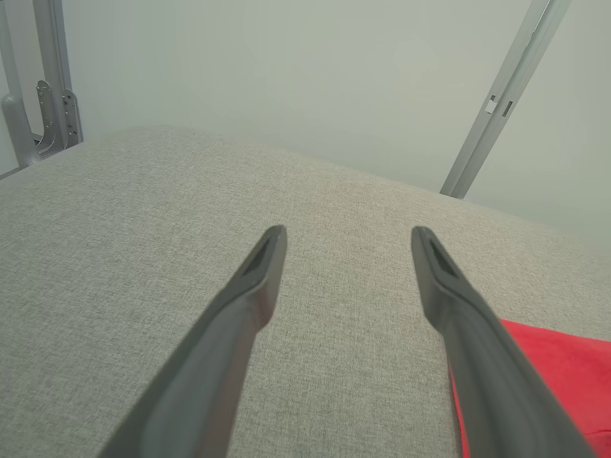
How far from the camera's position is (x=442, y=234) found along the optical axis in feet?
1.136

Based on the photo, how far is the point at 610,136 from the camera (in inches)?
23.76

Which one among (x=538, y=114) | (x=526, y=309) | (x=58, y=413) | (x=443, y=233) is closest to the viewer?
(x=58, y=413)

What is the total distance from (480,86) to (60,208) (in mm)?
729

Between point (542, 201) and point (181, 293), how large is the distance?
0.853 metres

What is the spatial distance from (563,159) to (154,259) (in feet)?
2.764

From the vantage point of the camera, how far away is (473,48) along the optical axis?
1.905ft

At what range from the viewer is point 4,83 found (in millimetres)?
607

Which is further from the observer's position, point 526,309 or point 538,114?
point 538,114

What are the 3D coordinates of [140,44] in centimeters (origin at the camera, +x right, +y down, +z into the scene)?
(-34.4, -38.7, 66.7)

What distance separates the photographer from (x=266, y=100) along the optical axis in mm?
701

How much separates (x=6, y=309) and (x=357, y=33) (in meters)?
0.656

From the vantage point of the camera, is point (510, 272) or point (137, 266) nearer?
point (137, 266)

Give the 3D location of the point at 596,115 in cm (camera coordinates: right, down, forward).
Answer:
(62.3, -24.4, 58.8)

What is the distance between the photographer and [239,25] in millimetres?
616

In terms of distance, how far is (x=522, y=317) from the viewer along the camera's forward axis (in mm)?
263

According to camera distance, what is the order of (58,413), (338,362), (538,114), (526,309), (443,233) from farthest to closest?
(538,114) > (443,233) > (526,309) > (338,362) > (58,413)

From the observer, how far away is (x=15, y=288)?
204 mm

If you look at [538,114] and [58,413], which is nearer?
[58,413]

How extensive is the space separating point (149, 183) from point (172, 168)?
0.039 metres

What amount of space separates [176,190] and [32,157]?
0.615 metres

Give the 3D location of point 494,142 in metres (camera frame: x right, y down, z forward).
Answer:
(0.435, -0.199, 0.672)

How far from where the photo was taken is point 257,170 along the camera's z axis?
377 mm
